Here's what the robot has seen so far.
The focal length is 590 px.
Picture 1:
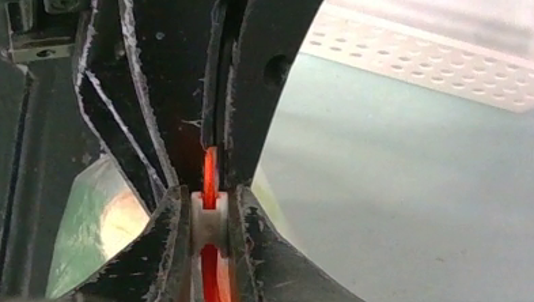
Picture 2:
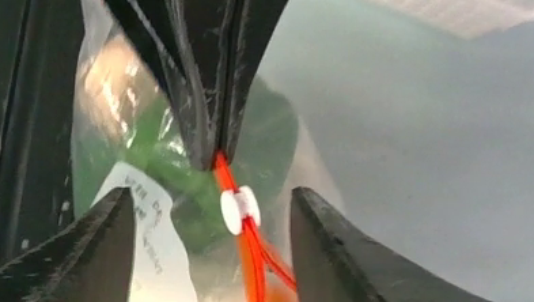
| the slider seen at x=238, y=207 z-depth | 7.8 in |
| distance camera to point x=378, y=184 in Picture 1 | 16.5 in |
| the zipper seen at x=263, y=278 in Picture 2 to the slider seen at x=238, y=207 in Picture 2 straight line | 1.0 in |
